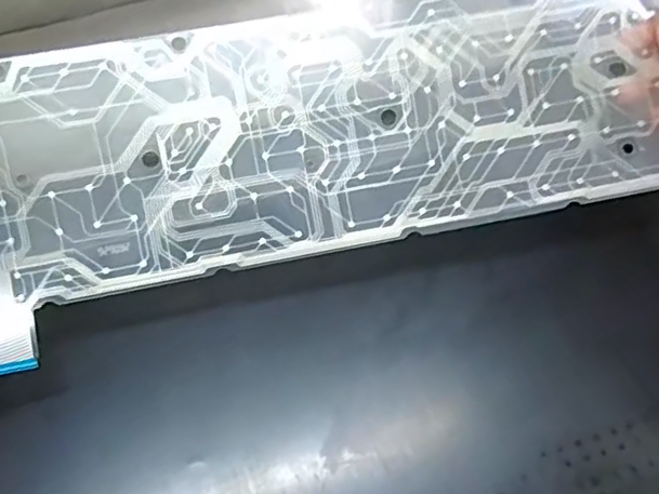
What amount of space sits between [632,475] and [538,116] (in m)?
0.187

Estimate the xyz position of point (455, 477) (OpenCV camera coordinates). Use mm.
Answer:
(60, 114, 318)

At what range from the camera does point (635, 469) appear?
326 millimetres

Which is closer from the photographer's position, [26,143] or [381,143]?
[26,143]

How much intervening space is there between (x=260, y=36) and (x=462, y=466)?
23.9 cm

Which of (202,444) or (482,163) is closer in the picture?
(202,444)

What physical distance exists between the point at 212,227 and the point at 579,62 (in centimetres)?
21.6

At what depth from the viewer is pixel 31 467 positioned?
307 mm

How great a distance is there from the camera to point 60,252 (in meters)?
0.305

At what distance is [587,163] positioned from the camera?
14.05 inches

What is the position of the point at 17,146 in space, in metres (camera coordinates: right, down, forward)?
(-0.154, -0.049, 0.297)

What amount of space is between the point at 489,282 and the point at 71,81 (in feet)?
0.830

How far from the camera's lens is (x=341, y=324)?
34.6 centimetres

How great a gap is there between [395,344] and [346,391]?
3.8 centimetres

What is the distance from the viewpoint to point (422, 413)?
33.2cm

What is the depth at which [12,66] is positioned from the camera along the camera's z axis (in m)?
0.292

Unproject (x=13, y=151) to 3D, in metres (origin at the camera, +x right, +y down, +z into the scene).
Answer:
(-0.156, -0.047, 0.297)

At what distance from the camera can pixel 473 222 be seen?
1.132ft

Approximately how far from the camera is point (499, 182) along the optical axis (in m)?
0.347

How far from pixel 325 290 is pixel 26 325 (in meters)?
0.158
